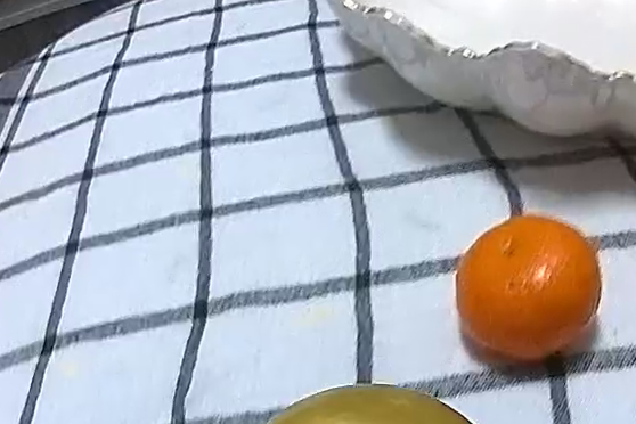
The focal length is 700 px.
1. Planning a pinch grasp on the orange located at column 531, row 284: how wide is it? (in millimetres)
44 millimetres
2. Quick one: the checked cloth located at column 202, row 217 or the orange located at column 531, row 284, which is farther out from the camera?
the checked cloth
